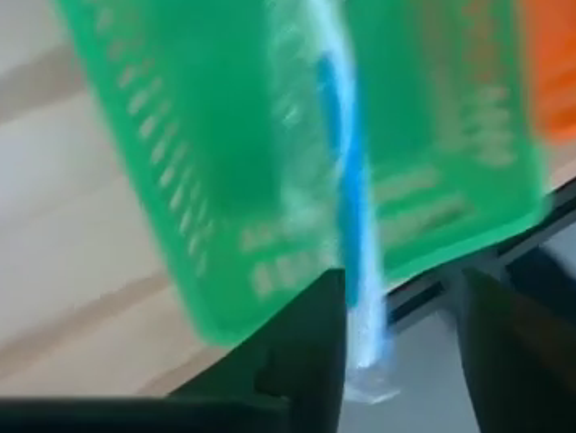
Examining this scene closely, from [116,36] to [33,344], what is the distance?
12.2 cm

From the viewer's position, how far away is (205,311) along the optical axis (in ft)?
0.50

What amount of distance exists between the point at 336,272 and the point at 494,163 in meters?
0.09

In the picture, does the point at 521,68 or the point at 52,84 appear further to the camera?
the point at 52,84

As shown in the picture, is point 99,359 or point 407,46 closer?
point 407,46

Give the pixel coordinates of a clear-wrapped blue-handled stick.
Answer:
(338, 146)

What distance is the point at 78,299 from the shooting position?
7.91 inches

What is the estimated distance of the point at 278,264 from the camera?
17.4 cm

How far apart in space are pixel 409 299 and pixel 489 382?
143 mm

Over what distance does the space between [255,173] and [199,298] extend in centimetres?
5.8

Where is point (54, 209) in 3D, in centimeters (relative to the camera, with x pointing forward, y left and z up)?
(18.9, 7.8, 0.3)

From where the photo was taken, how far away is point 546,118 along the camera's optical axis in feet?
0.50

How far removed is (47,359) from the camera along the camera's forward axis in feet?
0.68

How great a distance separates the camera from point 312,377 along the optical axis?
6.3 centimetres

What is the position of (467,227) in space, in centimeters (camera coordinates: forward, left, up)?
(16.2, -5.8, -0.3)

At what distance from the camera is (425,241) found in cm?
16.2

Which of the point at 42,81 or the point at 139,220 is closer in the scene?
the point at 42,81

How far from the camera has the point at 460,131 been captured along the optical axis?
18.1 cm
